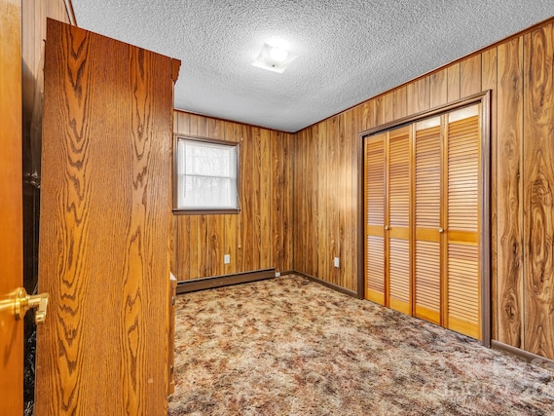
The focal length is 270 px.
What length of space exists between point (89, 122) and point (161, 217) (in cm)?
46

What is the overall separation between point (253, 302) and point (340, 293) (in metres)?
1.18

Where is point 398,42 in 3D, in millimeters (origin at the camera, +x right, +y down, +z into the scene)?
(951, -1291, 2114)

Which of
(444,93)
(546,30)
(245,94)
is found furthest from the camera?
(245,94)

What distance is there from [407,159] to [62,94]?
2.84 m

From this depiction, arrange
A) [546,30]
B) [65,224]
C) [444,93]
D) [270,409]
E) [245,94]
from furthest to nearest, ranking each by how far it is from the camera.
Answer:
1. [245,94]
2. [444,93]
3. [546,30]
4. [270,409]
5. [65,224]

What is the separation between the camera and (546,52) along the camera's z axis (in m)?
1.89

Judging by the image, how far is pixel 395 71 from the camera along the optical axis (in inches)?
102

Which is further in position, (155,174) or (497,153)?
(497,153)

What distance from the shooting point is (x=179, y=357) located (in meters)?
2.10

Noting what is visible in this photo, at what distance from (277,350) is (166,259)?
4.63ft

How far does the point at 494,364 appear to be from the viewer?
1935 millimetres

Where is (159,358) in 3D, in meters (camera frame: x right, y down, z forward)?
(-0.51, 0.65, 1.20)

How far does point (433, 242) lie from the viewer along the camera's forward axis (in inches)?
103

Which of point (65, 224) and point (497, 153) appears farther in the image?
point (497, 153)

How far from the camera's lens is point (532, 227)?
1.96 metres

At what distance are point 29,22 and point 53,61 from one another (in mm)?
270

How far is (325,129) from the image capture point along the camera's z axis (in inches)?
158

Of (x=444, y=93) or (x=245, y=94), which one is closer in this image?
(x=444, y=93)

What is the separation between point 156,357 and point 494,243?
2.49 meters

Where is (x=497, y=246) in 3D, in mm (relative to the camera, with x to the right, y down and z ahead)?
(1755, 311, 2144)

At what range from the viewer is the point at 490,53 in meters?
2.18

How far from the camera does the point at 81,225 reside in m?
1.06
